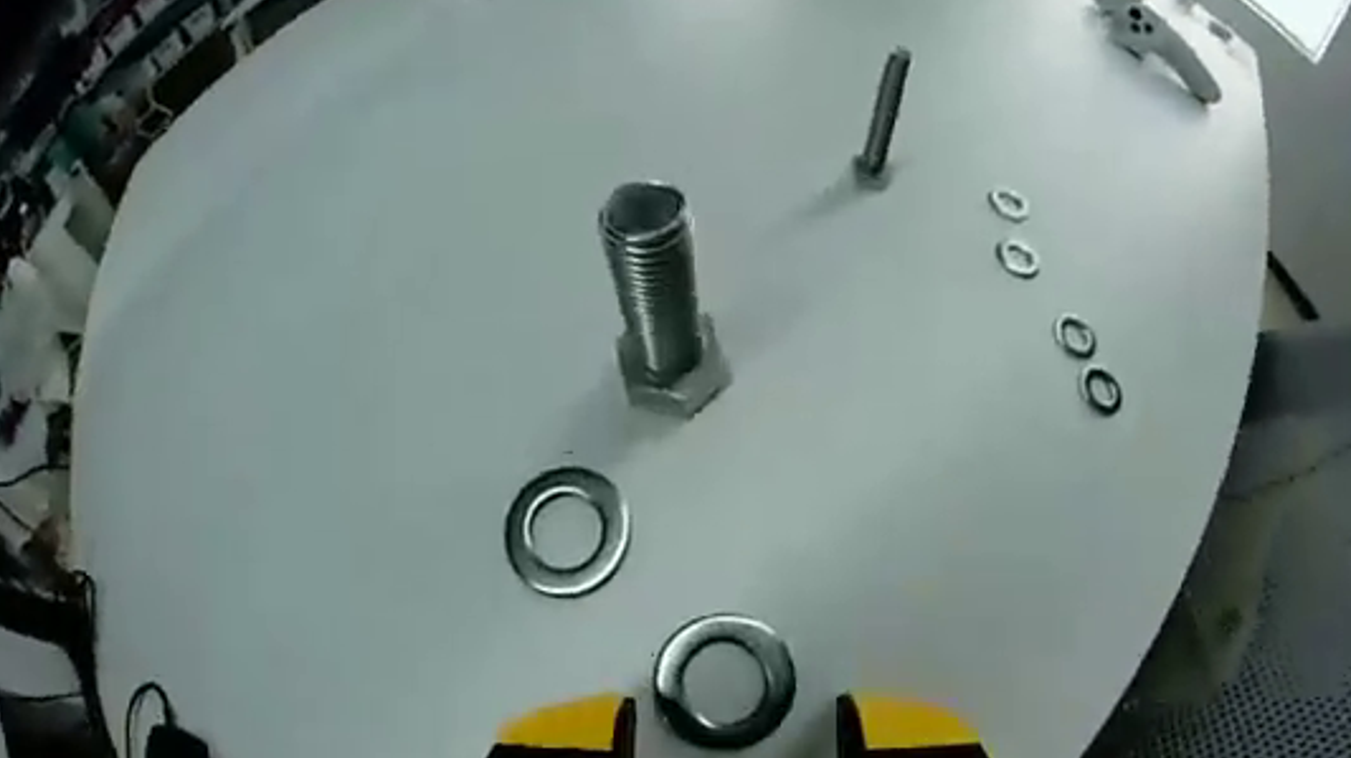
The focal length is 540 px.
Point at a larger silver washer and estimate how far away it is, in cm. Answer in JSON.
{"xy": [569, 480], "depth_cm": 14.7}
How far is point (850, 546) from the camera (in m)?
0.142
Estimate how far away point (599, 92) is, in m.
0.215
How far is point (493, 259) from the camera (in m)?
0.177
